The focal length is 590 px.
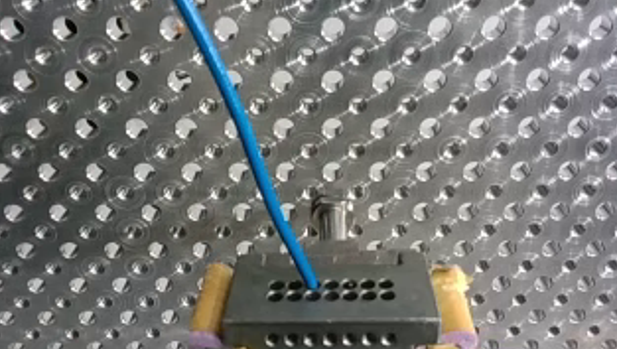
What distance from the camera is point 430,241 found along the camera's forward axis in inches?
10.47

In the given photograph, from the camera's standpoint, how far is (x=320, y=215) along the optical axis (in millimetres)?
255

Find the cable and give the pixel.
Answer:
(245, 137)

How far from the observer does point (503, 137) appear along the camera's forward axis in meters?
0.242

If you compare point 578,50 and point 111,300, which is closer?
point 578,50

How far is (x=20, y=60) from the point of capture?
23.1cm

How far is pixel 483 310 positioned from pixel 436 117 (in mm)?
105

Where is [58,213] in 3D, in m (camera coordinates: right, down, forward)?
(-0.109, 0.017, 0.263)

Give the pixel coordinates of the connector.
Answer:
[359, 312]

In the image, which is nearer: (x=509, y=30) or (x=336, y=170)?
(x=509, y=30)

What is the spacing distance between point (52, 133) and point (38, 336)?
114 mm

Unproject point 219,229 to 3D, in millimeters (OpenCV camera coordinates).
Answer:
(-40, 25, 267)

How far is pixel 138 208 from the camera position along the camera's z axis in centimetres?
26.0

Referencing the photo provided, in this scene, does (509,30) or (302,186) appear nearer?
(509,30)

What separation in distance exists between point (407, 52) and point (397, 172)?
0.051 meters

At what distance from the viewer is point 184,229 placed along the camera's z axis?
0.267 meters

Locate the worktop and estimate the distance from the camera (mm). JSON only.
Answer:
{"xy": [545, 146], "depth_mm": 244}

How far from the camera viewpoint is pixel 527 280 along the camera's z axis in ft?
0.901

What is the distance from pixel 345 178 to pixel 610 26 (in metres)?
0.116

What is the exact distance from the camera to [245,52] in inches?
8.95
